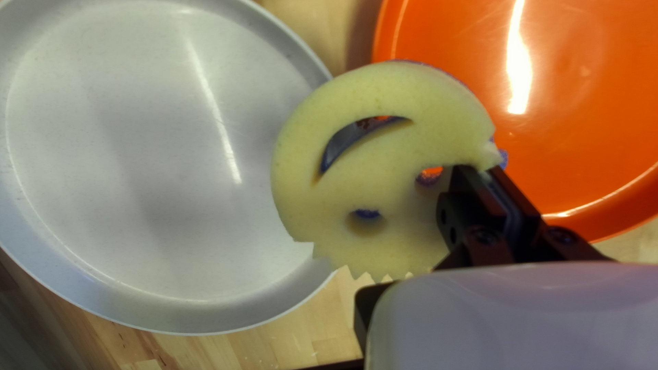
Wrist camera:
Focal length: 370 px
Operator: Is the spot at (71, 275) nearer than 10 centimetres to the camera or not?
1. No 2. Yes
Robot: 1.
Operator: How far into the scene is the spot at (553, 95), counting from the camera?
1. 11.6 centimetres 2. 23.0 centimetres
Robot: 2.
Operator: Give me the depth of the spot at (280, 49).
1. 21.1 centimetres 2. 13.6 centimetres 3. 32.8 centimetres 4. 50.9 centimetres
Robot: 1.
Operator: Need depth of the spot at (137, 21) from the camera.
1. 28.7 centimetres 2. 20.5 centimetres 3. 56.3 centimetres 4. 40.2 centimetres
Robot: 2.
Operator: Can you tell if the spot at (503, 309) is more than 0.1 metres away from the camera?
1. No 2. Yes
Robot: 1.
